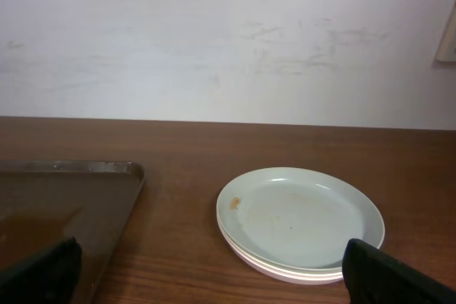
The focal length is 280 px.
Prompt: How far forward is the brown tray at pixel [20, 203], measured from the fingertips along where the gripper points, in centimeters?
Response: 24.7

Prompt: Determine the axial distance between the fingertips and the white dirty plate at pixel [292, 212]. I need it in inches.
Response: 8.6

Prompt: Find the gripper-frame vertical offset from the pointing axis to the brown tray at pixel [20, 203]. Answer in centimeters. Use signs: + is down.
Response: 15.8

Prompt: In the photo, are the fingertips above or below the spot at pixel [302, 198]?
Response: below

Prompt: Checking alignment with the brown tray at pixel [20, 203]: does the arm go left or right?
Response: left

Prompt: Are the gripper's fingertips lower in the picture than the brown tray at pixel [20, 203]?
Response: yes

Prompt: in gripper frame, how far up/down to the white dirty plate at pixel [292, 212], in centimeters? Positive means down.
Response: 14.8

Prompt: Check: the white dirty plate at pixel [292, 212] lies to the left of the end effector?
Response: no

